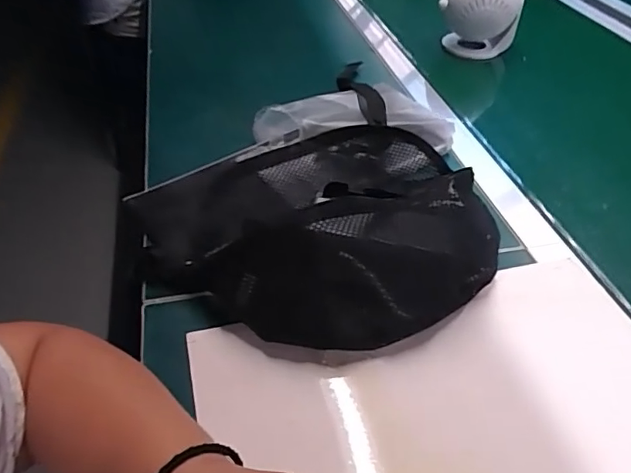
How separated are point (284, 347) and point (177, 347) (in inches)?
3.25

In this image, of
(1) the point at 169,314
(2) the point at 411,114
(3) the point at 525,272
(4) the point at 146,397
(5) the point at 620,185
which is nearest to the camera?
(4) the point at 146,397

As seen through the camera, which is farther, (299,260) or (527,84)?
(527,84)

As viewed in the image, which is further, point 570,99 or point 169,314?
point 570,99

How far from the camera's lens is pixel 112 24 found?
61.87 inches

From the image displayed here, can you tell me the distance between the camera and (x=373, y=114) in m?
0.606

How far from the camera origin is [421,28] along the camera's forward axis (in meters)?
0.899

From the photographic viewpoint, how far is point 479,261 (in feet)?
1.413

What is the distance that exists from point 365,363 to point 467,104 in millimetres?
671

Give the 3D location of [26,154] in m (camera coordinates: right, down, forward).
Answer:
(-1.042, -0.294, 1.887)

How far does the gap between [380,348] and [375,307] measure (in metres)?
0.031

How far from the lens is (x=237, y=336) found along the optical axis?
1.324 feet

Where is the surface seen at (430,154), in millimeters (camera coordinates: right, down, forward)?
(121, -86, 549)

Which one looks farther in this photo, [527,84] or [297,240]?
[527,84]

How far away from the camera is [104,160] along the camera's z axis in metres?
1.881

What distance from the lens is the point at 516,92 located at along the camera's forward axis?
0.847m

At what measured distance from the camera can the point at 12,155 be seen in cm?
188.7

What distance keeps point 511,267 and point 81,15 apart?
1.591 m

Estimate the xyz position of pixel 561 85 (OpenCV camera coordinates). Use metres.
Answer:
(0.387, -0.238, 0.824)

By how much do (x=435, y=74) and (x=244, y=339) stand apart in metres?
0.693

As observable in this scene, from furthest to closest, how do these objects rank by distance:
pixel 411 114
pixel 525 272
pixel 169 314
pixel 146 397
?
1. pixel 411 114
2. pixel 525 272
3. pixel 169 314
4. pixel 146 397

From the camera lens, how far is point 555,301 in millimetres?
444

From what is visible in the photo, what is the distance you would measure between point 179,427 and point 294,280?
14.1cm
